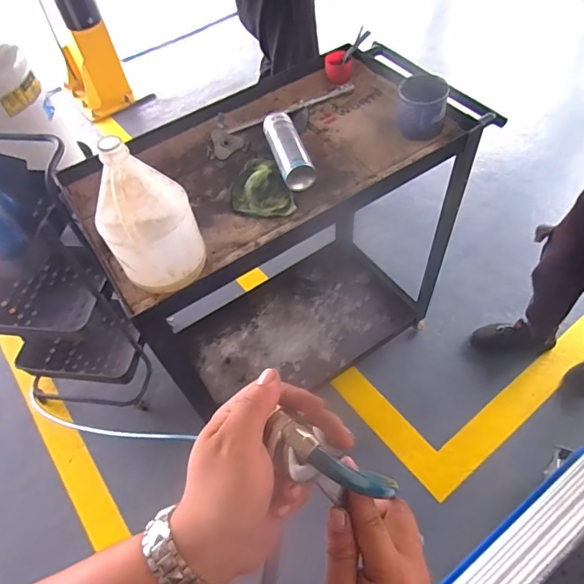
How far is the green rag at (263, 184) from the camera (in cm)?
94.8
